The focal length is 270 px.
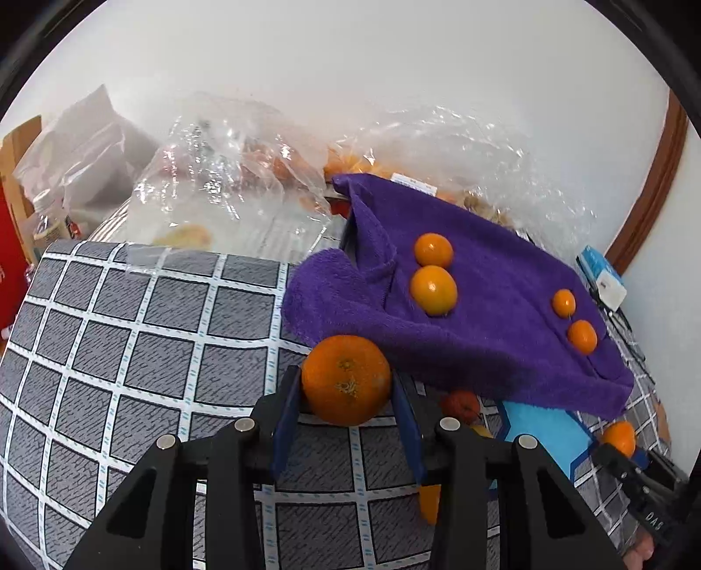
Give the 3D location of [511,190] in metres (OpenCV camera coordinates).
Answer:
(0.251, -0.172, 0.329)

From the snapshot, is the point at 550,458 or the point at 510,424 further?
the point at 510,424

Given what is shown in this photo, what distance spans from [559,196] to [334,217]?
1.249 feet

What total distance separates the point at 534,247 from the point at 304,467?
350 millimetres

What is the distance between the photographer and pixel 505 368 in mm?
132

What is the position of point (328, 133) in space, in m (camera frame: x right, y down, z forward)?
(-0.026, -0.252, 0.344)

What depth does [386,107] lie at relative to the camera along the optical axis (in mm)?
314

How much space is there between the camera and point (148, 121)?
0.288 meters

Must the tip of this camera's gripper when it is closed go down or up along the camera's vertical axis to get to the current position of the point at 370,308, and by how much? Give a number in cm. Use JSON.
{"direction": "up", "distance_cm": 3.3}

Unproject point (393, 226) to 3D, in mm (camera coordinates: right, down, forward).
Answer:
(47, -77, 258)

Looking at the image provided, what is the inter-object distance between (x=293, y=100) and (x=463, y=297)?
0.351 meters

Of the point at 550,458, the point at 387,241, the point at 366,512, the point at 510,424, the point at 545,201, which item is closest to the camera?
the point at 550,458

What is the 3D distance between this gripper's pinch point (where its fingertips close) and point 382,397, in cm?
3.0

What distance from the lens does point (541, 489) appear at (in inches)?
1.79

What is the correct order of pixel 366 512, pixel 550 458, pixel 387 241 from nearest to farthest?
pixel 550 458 → pixel 366 512 → pixel 387 241

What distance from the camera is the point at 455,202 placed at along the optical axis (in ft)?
1.001

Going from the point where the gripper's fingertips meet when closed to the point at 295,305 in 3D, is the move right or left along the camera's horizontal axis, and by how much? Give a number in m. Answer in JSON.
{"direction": "left", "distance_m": 0.026}

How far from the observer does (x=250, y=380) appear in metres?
0.124

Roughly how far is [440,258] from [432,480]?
0.179 metres

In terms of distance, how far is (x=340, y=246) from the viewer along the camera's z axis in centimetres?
16.2

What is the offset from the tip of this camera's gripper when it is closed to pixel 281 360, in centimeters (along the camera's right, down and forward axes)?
(-3.3, -0.6, 0.4)

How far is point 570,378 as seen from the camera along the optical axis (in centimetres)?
13.6

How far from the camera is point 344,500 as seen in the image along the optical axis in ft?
0.319

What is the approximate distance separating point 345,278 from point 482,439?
9.9cm

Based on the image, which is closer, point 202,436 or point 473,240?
point 202,436

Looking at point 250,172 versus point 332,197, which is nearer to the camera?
point 250,172

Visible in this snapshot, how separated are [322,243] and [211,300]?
0.103 m
